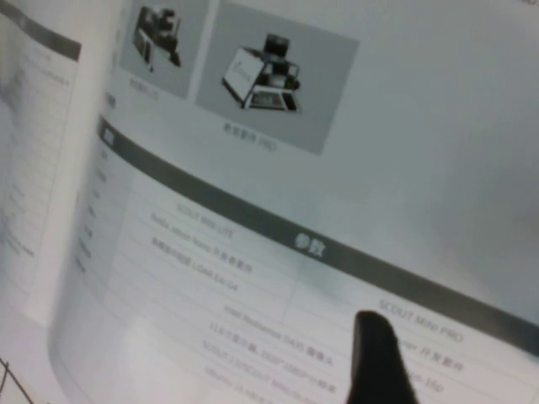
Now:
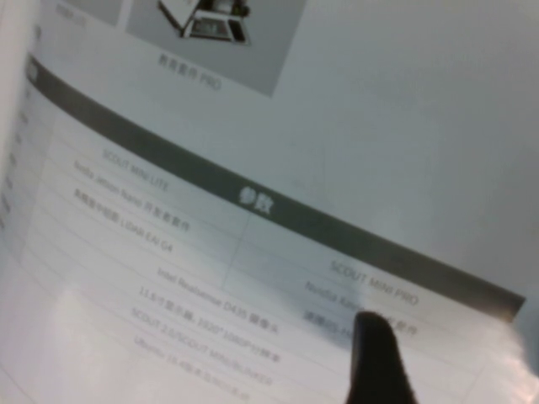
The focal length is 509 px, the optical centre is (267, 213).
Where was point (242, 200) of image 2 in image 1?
[297, 245]
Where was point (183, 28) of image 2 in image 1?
[243, 100]
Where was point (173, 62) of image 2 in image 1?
[236, 129]
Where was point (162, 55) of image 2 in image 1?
[226, 124]
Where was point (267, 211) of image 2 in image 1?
[320, 254]
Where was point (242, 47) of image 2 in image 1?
[294, 115]
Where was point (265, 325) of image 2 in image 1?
[321, 357]
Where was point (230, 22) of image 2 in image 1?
[283, 94]
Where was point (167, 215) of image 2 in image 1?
[232, 258]
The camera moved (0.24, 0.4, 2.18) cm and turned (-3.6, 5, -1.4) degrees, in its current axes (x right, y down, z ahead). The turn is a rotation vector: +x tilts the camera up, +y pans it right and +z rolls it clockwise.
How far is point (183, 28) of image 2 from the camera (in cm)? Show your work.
Same point in image 1: (243, 100)
Lens distortion: small
Corrected for the turn = (243, 100) rotated by (3.6, -5, 1.4) degrees = (201, 64)
Disparity in y = 64 − 28 = 36 px
Pixels from centre = 64 − 213 = -149 px
Depth = (focal length × move down − pixels from centre × move ahead) / disparity = (509 × 0.4 − (-149) × 2.18) / 36 = (203.6 − (-324.82)) / 36 = 528.42 / 36 = 14.7 cm
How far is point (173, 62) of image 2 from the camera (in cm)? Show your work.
Same point in image 1: (236, 129)
Lens distortion: small
Corrected for the turn = (236, 129) rotated by (3.6, -5, 1.4) degrees = (193, 94)
Disparity in y = 94 − 62 = 32 px
Pixels from centre = 94 − 213 = -119 px
Depth = (focal length × move down − pixels from centre × move ahead) / disparity = (509 × 0.4 − (-119) × 2.18) / 32 = (203.6 − (-259.42)) / 32 = 463.02 / 32 = 14.5 cm
